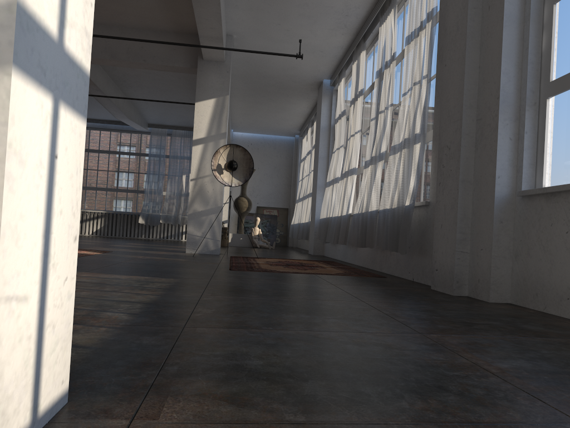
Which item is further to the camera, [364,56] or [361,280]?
[364,56]

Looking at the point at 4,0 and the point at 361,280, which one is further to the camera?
the point at 361,280

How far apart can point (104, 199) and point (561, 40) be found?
53.0 ft

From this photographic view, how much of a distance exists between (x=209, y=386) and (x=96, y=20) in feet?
29.3

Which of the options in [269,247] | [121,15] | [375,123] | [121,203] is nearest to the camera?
[375,123]

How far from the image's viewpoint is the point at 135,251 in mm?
8280

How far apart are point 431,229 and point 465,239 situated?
34.3 inches

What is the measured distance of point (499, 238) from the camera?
12.5ft

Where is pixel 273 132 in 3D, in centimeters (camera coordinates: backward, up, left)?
(-1726, 323, 114)

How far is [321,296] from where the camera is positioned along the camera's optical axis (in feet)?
11.8

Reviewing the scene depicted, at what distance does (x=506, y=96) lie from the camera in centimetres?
385

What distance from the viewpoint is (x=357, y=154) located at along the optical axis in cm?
825

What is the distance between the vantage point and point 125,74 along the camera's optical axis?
11595 mm

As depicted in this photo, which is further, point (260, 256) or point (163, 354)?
point (260, 256)

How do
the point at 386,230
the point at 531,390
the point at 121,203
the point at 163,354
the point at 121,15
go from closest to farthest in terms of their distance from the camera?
the point at 531,390
the point at 163,354
the point at 386,230
the point at 121,15
the point at 121,203

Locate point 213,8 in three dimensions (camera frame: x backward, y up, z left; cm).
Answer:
(-677, 296, 127)

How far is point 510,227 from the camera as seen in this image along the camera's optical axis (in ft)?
12.6

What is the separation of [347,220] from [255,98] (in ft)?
20.4

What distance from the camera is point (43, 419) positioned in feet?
3.41

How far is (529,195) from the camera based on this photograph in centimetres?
363

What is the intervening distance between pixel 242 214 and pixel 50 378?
13.6m

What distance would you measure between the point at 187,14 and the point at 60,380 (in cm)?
813

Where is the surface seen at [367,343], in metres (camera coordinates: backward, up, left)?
(-2.06, -0.50, -0.26)
